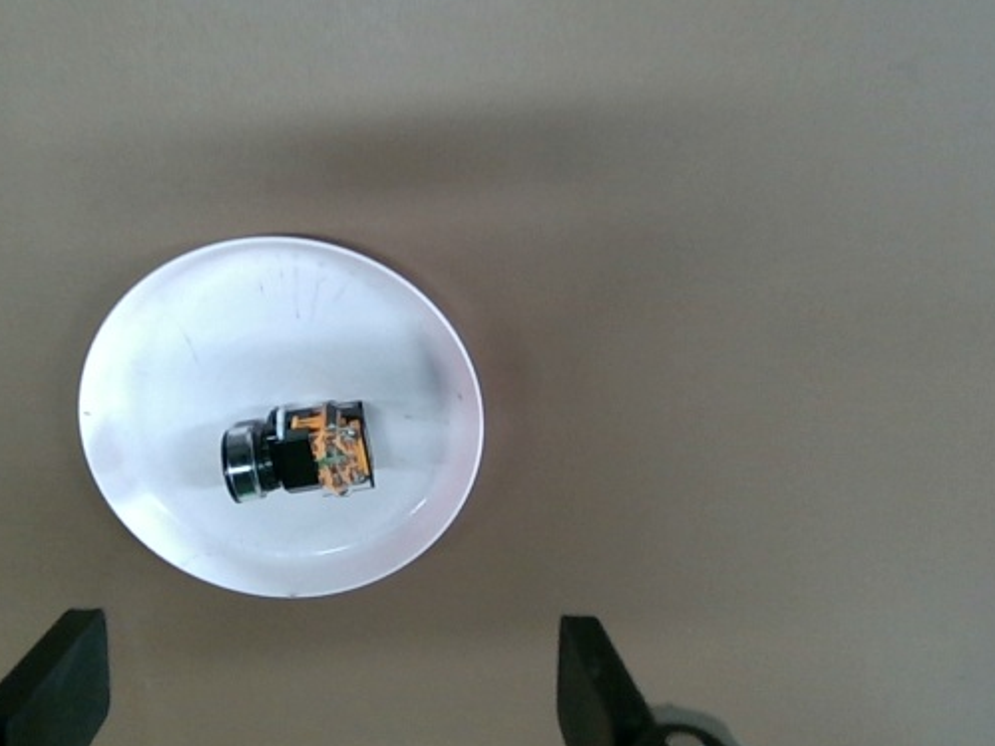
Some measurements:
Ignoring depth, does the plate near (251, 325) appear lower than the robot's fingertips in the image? no
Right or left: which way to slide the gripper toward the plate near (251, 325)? left
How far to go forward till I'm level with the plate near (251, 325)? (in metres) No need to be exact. 0.20 metres
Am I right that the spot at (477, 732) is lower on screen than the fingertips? yes
